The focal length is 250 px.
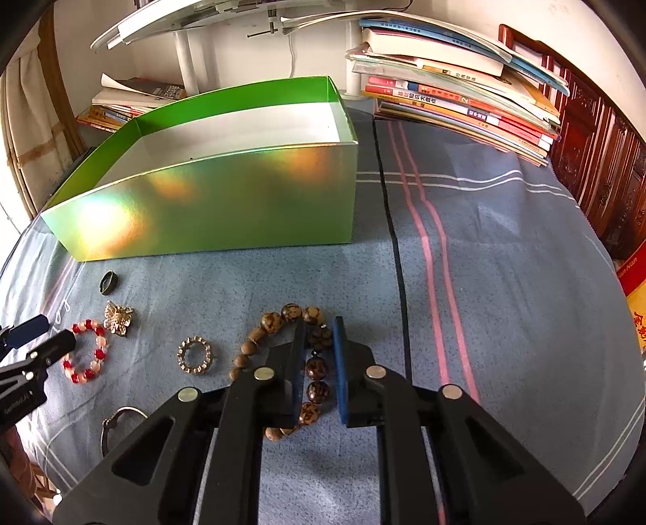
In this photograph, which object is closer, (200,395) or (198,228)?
(200,395)

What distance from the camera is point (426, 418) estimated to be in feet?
0.20

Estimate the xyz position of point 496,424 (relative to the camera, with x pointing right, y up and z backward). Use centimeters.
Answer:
(5.0, -4.6, -4.6)

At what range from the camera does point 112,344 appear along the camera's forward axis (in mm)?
124

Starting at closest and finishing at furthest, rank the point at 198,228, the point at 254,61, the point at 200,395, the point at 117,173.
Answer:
the point at 200,395
the point at 198,228
the point at 117,173
the point at 254,61

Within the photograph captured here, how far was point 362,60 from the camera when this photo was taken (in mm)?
244

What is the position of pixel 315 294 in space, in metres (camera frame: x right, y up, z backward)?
(-0.002, -0.019, -0.147)

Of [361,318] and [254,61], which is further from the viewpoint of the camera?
[254,61]

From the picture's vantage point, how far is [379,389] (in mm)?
70

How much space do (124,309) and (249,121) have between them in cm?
25.9

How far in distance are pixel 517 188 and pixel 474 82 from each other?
147mm

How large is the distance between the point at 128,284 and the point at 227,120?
23.3cm

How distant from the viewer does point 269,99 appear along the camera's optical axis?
0.25m

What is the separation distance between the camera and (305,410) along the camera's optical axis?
102 millimetres

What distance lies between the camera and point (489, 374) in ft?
0.35

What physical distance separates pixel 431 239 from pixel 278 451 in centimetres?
16.0

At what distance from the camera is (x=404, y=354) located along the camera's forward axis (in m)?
0.12

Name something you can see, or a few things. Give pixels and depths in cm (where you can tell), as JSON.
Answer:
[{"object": "wooden bead bracelet", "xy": [316, 368]}, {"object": "blue cloth", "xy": [504, 282], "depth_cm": 14.4}]
